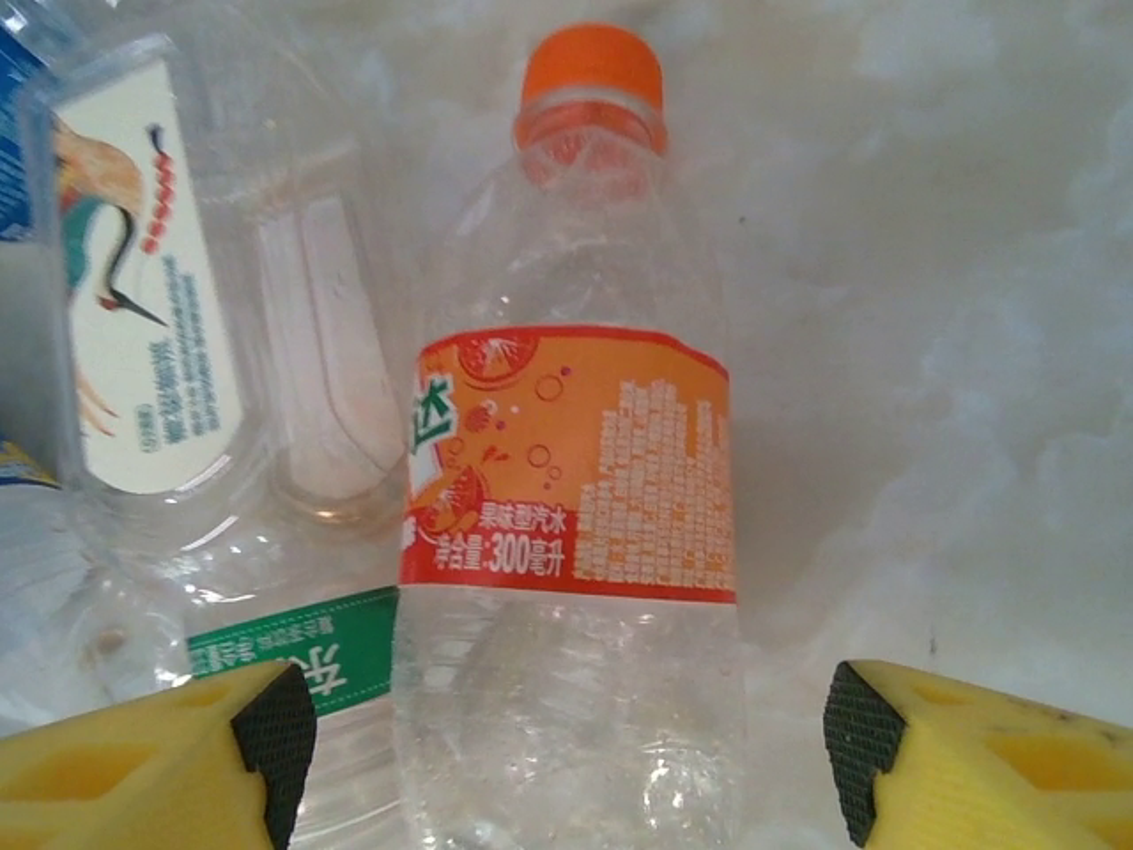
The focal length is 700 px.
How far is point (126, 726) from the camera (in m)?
0.072
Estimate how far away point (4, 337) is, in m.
0.203
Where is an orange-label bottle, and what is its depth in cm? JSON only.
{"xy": [569, 447], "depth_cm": 10.7}
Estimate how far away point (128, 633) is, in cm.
17.8
